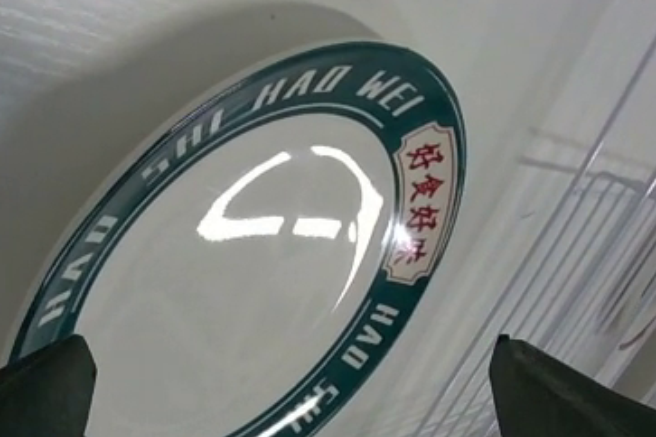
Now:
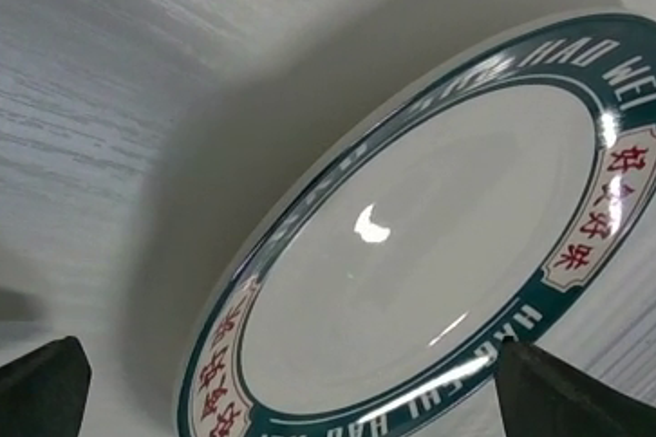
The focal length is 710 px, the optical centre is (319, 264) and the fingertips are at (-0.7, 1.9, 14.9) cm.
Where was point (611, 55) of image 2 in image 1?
[350, 77]
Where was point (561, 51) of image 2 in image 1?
[292, 86]
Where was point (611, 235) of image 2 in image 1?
[439, 224]
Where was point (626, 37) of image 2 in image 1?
[356, 59]
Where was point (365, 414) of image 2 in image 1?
out of view
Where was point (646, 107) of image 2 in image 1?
[417, 109]
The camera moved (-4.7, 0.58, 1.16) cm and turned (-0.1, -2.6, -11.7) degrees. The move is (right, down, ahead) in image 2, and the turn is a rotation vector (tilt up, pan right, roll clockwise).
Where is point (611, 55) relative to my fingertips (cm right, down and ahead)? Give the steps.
Same point in image 1: (350, 77)
Lens distortion: small
Without the rotation = (350, 77) rotated by (0.1, 2.6, 11.7) degrees = (420, 88)
Shift in x = 420 − 611 = -191 px
Pixels from centre = 420 − 319 = 101 px
Depth = (focal length × move right − pixels from centre × move ahead) / shift = (710 × (-4.7) − 101 × 1.16) / (-191) = (-3337 − 117.16) / (-191) = -3454.16 / (-191) = 18.1 cm
Right of the camera = (x − centre x) × depth / focal length = (611 − 319) × 18.1 / 710 = 7.4 cm
Down from the camera = (y − centre y) × depth / focal length = (55 − 264) × 18.1 / 710 = -5.3 cm
From the fingertips = (right, down, depth) − fingertips = (7.4, -5.3, 18.1) − (-0.7, 1.9, 14.9) = (8.1, -7.2, 3.2) cm
Between the fingers? no
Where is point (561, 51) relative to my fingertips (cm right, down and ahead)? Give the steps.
Same point in image 1: (292, 86)
Lens distortion: small
Without the rotation = (292, 86) rotated by (0.1, 2.6, 11.7) degrees = (361, 86)
Shift in x = 361 − 561 = -200 px
Pixels from centre = 361 − 319 = 42 px
Depth = (focal length × move right − pixels from centre × move ahead) / shift = (710 × (-4.7) − 42 × 1.16) / (-200) = (-3337 − 48.72) / (-200) = -3385.72 / (-200) = 16.9 cm
Right of the camera = (x − centre x) × depth / focal length = (561 − 319) × 16.9 / 710 = 5.8 cm
Down from the camera = (y − centre y) × depth / focal length = (51 − 264) × 16.9 / 710 = -5.1 cm
From the fingertips = (right, down, depth) − fingertips = (5.8, -5.1, 16.9) − (-0.7, 1.9, 14.9) = (6.5, -7.0, 2.0) cm
Between the fingers? no
